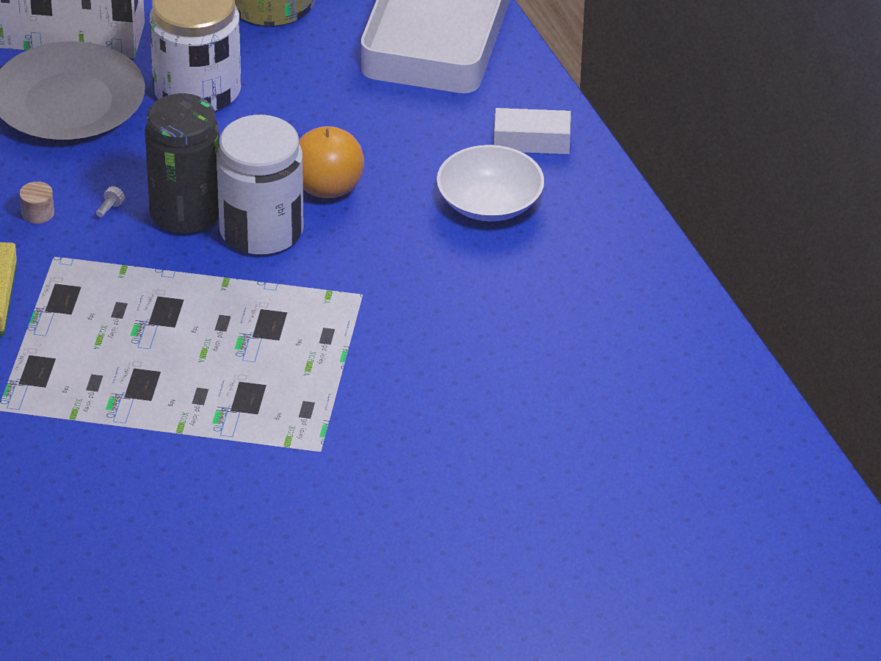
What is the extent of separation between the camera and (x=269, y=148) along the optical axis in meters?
3.219

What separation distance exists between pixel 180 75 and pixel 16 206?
0.212m

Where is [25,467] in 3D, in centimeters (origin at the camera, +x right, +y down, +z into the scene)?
(-36.8, 12.2, 307.4)

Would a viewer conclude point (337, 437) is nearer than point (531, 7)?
Yes

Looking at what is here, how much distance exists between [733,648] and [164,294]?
0.665 metres

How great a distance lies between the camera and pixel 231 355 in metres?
3.182

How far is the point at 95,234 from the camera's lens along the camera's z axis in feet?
10.828

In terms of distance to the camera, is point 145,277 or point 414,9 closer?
point 145,277

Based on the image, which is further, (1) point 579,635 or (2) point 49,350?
(2) point 49,350

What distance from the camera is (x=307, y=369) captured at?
3171 millimetres

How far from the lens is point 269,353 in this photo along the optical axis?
3.185 metres

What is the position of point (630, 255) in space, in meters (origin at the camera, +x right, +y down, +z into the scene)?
(0.180, -0.071, 3.289)

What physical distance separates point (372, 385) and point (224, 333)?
0.503ft

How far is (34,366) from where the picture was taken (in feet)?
10.394

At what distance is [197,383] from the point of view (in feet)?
10.352

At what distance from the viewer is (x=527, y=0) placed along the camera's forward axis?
503.7 cm

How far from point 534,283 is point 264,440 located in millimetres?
325
